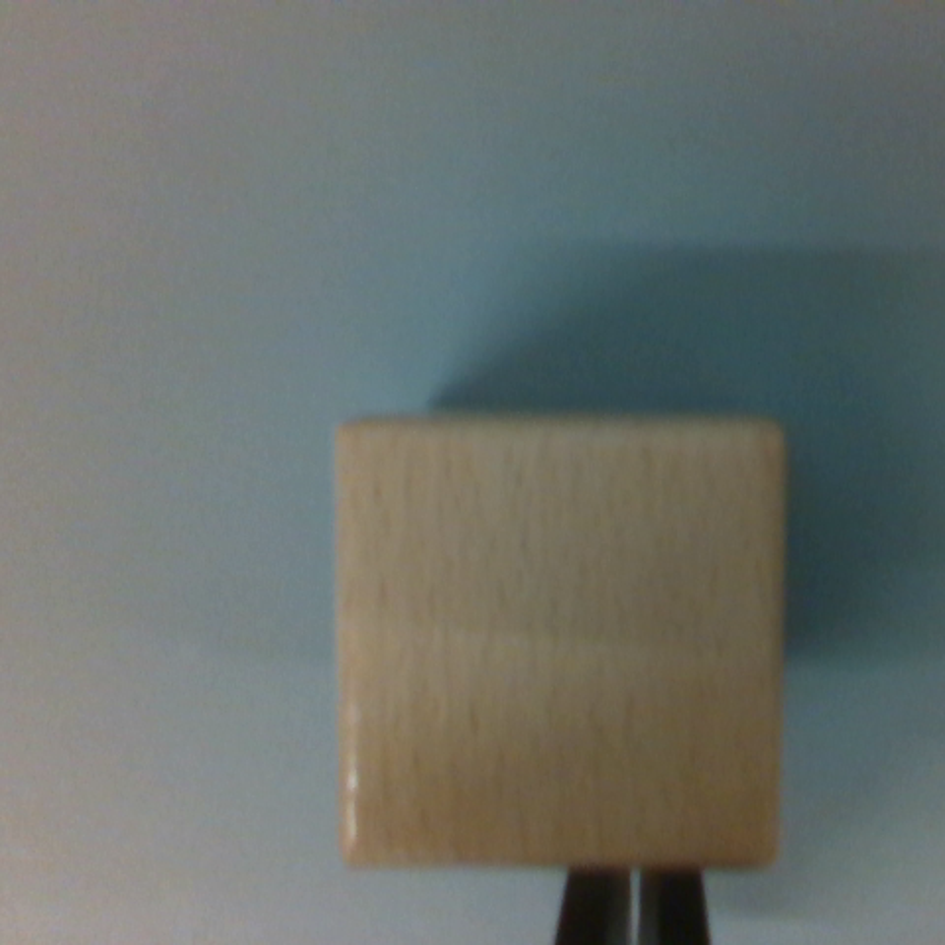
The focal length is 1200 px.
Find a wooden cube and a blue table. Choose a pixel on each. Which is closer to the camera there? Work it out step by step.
Wooden cube: pixel (562, 640), depth ≈ 11.7 cm
Blue table: pixel (178, 296), depth ≈ 15.9 cm
Comparison: 11.7 < 15.9
Answer: wooden cube
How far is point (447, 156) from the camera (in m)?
0.16
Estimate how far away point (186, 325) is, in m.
0.16
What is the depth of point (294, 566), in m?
0.16
